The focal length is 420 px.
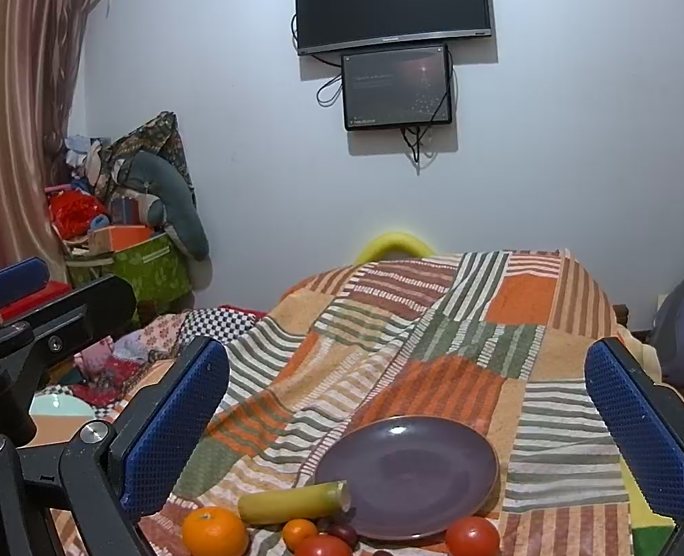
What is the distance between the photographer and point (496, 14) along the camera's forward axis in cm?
122.2

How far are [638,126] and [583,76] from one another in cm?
28.7

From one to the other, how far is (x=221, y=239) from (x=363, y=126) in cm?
83.0

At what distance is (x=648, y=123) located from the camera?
1.172m

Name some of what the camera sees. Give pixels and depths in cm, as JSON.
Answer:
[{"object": "striped patchwork cloth", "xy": [466, 319], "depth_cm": 73.0}, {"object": "purple plate", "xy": [408, 477], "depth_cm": 42.1}]

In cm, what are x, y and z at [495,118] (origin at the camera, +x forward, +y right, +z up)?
(135.6, 53.9, 56.3)

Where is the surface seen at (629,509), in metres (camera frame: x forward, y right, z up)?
(0.290, 0.258, -0.235)

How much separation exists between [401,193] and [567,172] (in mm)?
628

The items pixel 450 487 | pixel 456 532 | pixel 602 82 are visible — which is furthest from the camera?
pixel 602 82

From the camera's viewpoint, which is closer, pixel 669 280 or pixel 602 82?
pixel 602 82

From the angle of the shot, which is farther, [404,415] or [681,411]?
[404,415]

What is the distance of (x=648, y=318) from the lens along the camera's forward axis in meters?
1.414

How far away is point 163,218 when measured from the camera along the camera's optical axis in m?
1.717

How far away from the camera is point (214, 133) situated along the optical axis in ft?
5.572

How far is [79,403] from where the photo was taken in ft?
2.626

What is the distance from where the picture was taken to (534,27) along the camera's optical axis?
1.195 m

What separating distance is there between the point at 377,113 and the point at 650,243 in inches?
45.99

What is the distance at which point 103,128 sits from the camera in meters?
1.882
